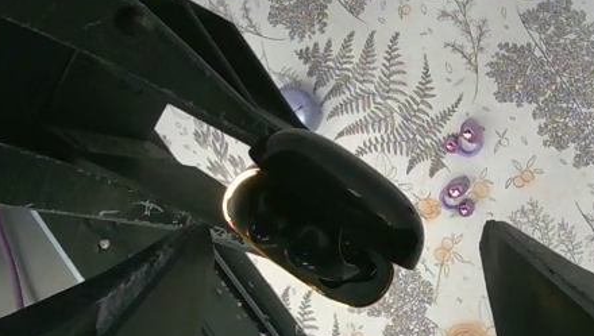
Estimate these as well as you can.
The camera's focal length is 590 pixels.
From the lens, point x=483, y=99 is about 44.7 centimetres away.
From where the picture was taken, point x=509, y=184 is about 44.4 centimetres away.
Between point x=64, y=109 and point x=515, y=162, the more distant from the lens is point x=515, y=162.
The image puts point x=251, y=116 at a depth of 16.9 centimetres.
A straight line from point x=509, y=184 to point x=515, y=162 would be 1.7 centimetres long.
Seen from the camera, point x=50, y=263 lies at a depth of 60.2 centimetres.
Point x=212, y=305 has a depth from the camera of 54.2 centimetres.
